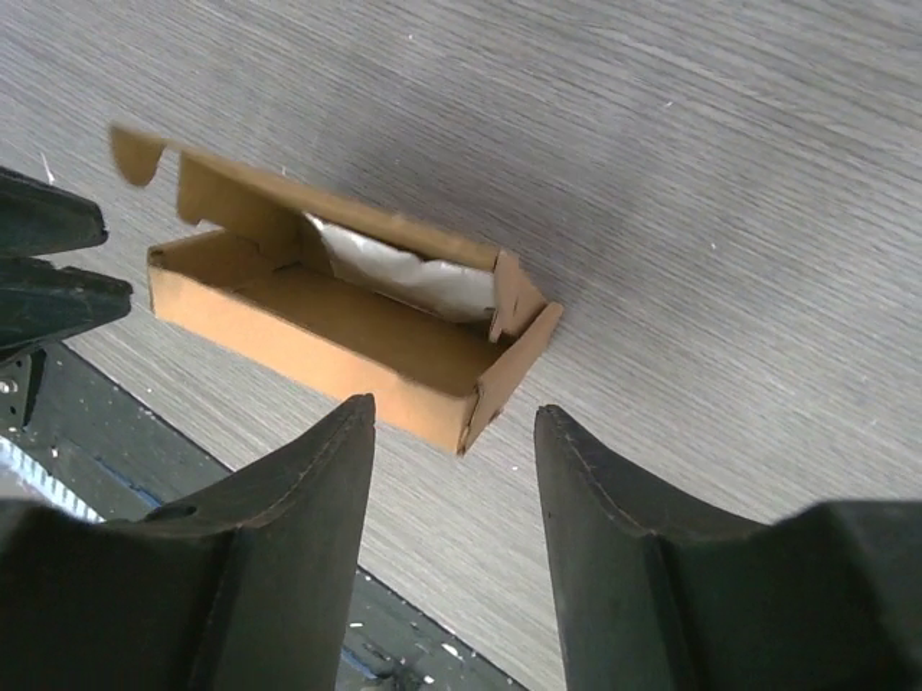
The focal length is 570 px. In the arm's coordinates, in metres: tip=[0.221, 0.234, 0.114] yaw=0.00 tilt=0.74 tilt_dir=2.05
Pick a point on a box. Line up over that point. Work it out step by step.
Box: at (257, 284)
Going straight down, the gripper lands at: (476, 394)
Error right in the picture: about -0.110 m
Error up in the picture: about 0.023 m
Picture right, in the arm's axes = (cos(yaw), sin(yaw)) = (cos(0.00), sin(0.00)) = (1.000, 0.000)
Picture up, in the arm's axes = (-sin(yaw), cos(yaw)) = (0.000, 1.000)
Move = error right * picture right + error up * picture up = -0.110 * (1.000, 0.000) + 0.023 * (0.000, 1.000) = (-0.110, 0.023) m
Goal = tip + move = (0.221, 0.234) + (-0.110, 0.023) = (0.111, 0.257) m
Length of the move = sqrt((-0.110)^2 + 0.023^2) = 0.112 m
Lined up before moving (within 0.02 m)? 0.112 >= 0.02, so no
